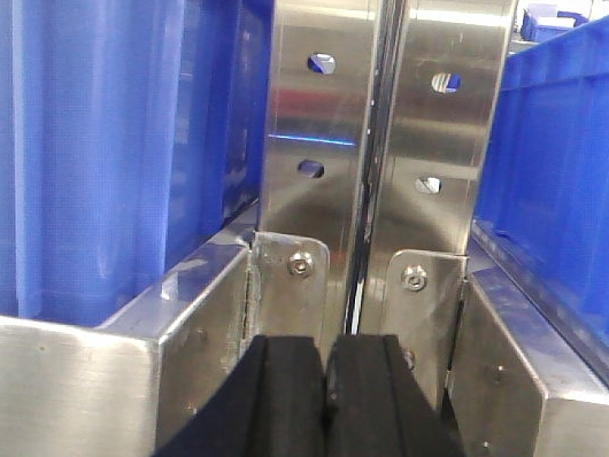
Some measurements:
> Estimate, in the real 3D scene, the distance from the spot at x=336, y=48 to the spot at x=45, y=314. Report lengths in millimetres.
They're about 167 mm apart.
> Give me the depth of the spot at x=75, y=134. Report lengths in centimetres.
Close to 21.5 cm.
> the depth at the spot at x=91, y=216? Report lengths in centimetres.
Its depth is about 22.9 cm.
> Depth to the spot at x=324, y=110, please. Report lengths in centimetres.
26.2 cm or so.
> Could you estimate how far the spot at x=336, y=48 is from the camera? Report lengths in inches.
About 10.0 in.
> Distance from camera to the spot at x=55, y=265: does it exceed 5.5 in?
yes
